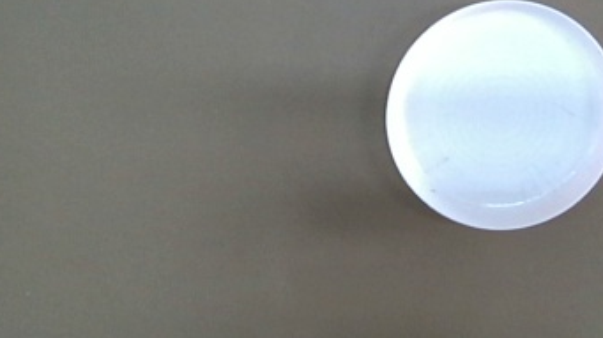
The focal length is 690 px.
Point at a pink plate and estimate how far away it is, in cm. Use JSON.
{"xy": [503, 114], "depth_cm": 55.4}
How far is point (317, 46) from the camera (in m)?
0.545
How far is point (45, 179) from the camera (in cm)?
56.7
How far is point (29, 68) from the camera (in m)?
0.546
